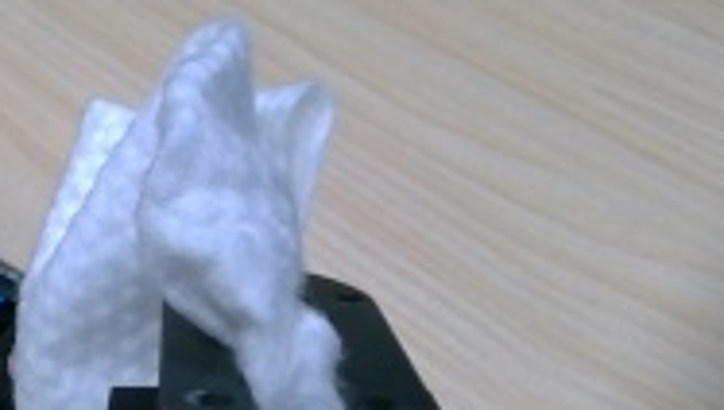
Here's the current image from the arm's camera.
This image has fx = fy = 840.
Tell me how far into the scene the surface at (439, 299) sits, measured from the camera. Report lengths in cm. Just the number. 22.9
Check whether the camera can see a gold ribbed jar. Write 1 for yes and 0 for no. 0
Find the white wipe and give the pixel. (191, 230)
